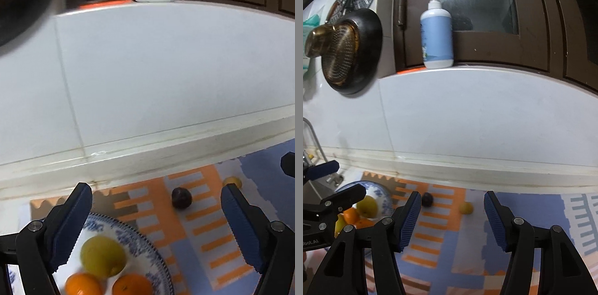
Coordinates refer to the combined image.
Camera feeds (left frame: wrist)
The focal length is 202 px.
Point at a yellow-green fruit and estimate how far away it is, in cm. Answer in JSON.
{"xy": [102, 254], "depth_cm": 16.5}
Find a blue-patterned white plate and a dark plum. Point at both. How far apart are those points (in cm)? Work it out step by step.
Blue-patterned white plate: pixel (156, 257), depth ≈ 19.1 cm
Dark plum: pixel (181, 197), depth ≈ 25.0 cm
Offset in the image plane ≈ 6.2 cm
Depth offset = 25.0 - 19.1 = 5.9 cm
Total distance = √(offset in the image plane² + depth offset²) = √(6.2² + 5.9²) = 8.6 cm
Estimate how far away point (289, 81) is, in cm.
33.6
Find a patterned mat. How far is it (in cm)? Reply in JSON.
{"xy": [224, 241], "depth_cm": 21.3}
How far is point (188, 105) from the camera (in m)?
0.296
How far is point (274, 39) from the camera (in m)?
0.272
